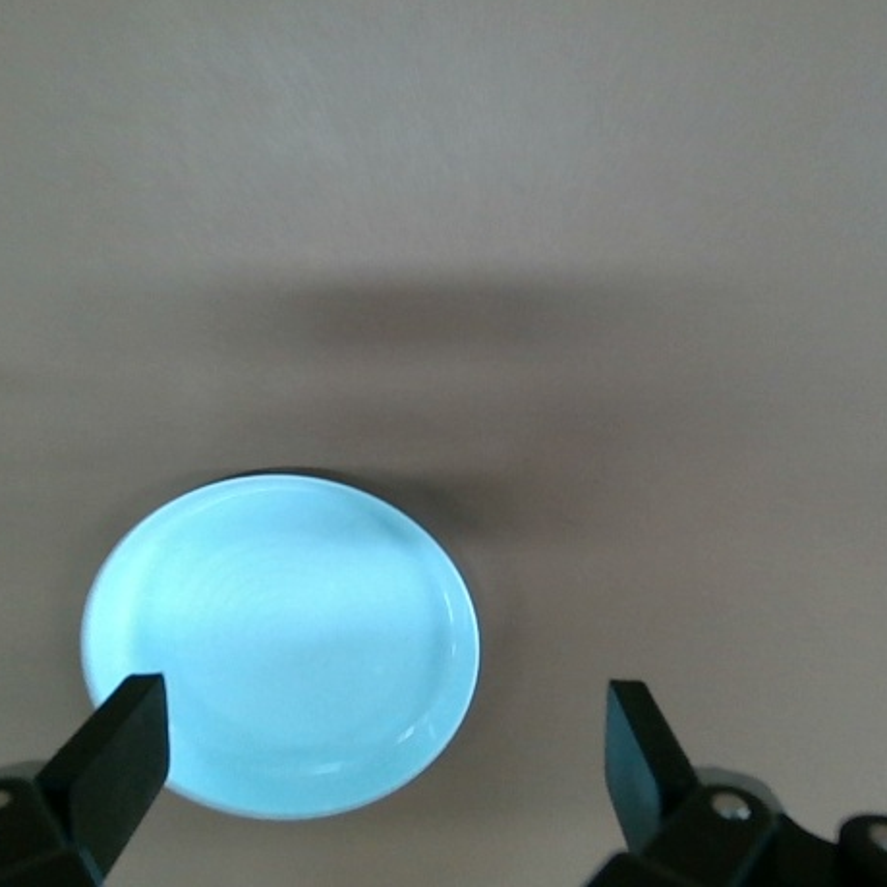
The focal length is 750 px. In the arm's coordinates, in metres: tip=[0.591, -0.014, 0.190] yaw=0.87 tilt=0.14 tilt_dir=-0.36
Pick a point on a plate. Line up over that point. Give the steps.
Plate: at (304, 617)
Spot straight below the gripper: (397, 455)
Gap right in the image ≈ -0.047 m
Gap up in the image ≈ -0.082 m
Image right, in the arm's axes = (cos(yaw), sin(yaw)) = (cos(0.87), sin(0.87)) = (0.645, 0.764)
Image up, in the arm's axes = (-sin(yaw), cos(yaw)) = (-0.764, 0.645)
Move = gap right × image right + gap up × image up = -0.047 × (0.645, 0.764) + (-0.082) × (-0.764, 0.645) = (0.032, -0.089) m
Target = tip + move = (0.591, -0.014) + (0.032, -0.089) = (0.623, -0.103) m
Length of the move = √(0.032² + (-0.089)²) = 0.095 m
Already lined up (within 0.02 m)? 0.095 ≥ 0.02, so no
